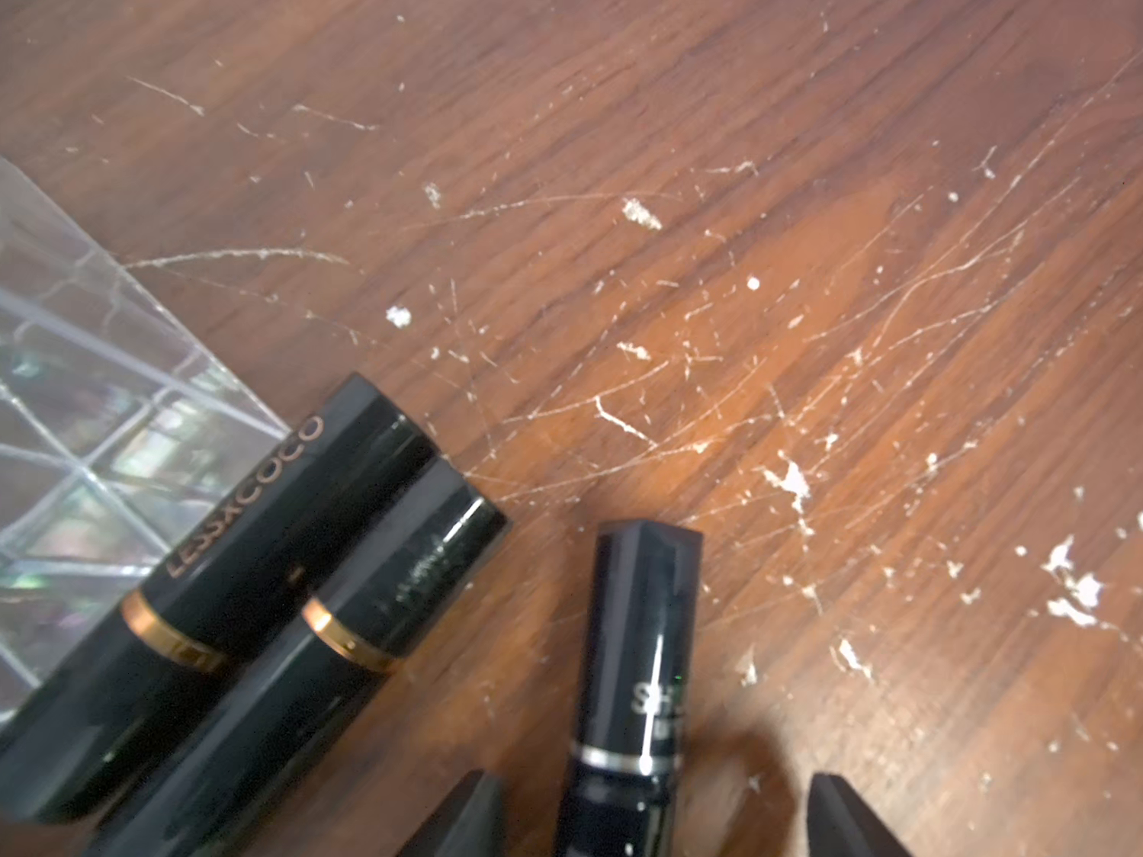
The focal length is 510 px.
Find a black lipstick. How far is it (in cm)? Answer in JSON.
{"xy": [614, 820], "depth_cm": 8.3}
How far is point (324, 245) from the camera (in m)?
0.11
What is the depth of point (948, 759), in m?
0.11
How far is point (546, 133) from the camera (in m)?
0.12
